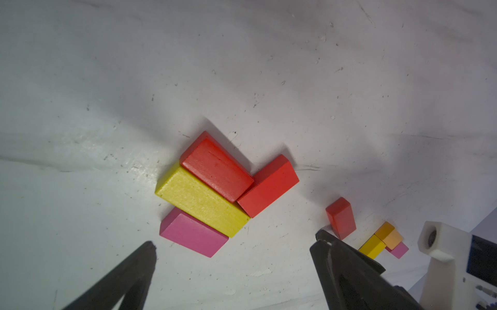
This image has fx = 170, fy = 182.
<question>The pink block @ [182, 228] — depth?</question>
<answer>The camera is separated from the pink block @ [182, 228] by 15.3 cm.</answer>
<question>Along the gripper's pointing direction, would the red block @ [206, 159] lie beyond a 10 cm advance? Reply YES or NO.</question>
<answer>NO</answer>
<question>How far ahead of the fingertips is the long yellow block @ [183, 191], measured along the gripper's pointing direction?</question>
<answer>Looking down the gripper's axis, the fingertips are behind the long yellow block @ [183, 191] by 5.0 cm.</answer>
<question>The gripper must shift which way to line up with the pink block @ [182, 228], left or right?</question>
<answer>Compared with the jaws, the pink block @ [182, 228] is off to the left.</answer>
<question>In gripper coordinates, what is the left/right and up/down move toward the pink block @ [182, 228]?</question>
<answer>In the gripper's own frame, pointing the fingers straight at the pink block @ [182, 228] calls for a shift of 5.5 cm to the left and 3.7 cm down.</answer>
